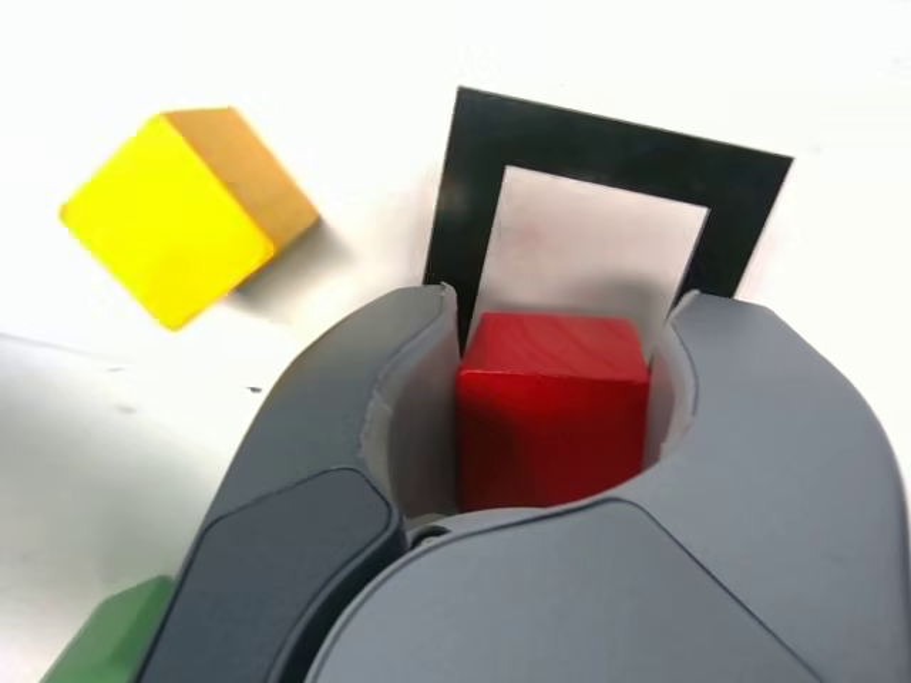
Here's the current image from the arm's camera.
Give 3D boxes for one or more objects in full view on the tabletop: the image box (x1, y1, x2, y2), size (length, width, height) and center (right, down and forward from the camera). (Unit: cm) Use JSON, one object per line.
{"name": "yellow cube", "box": [61, 108, 317, 330], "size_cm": [4.0, 3.9, 4.1], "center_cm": [-6.8, -3.6, 15.1]}

